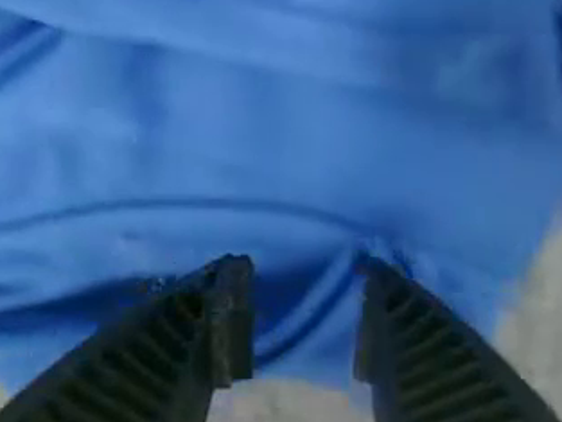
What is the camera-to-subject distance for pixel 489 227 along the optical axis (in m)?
0.176

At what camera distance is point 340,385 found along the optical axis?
185 millimetres

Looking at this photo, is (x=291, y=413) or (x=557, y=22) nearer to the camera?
(x=557, y=22)

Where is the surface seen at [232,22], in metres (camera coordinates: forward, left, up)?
(0.152, 0.009, 0.036)

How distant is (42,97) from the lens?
16.7 cm

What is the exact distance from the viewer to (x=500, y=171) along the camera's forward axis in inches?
6.68

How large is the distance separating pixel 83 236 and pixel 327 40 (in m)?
0.070

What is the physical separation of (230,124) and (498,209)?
6.0cm

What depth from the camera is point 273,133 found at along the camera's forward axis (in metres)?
0.170

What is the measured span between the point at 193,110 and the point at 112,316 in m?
0.051

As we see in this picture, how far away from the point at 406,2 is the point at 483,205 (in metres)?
0.050

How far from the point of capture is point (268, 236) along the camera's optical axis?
7.06 inches

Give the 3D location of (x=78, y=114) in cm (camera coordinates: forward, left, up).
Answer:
(16.8, 4.2, 2.0)

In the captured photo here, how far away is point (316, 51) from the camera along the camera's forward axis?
0.154 metres

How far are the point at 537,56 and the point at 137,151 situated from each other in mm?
84

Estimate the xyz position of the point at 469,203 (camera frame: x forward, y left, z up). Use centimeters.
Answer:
(17.3, -4.1, 0.2)

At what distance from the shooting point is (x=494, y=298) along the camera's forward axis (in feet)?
0.611

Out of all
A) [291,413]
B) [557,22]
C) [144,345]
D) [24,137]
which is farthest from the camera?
[291,413]

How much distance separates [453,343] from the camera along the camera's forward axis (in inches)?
4.42

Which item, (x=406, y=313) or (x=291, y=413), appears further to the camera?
(x=291, y=413)

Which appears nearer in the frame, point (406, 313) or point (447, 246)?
point (406, 313)

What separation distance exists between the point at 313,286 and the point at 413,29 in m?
0.060

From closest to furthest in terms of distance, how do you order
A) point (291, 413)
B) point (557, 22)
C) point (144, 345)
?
point (144, 345)
point (557, 22)
point (291, 413)
